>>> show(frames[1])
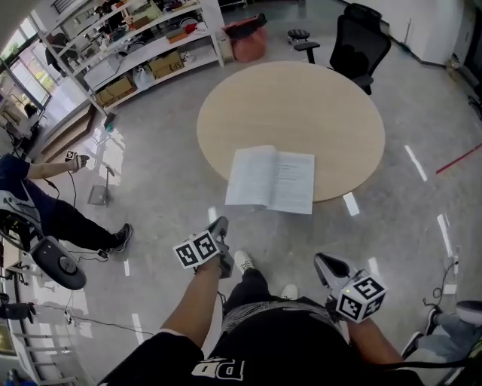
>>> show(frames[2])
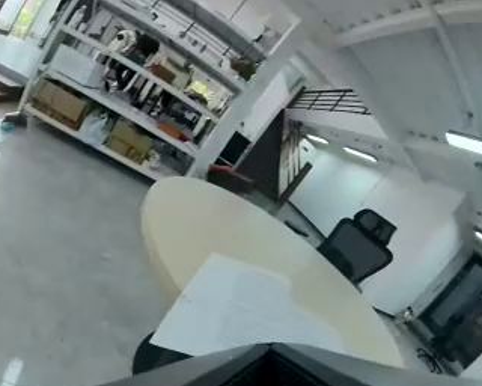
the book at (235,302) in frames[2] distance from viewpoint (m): 0.34
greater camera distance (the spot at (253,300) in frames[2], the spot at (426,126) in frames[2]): spot at (426,126) in frames[2]
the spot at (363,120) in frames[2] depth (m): 4.74
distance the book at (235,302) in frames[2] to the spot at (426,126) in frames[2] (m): 3.83
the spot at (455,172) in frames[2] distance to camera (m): 2.91
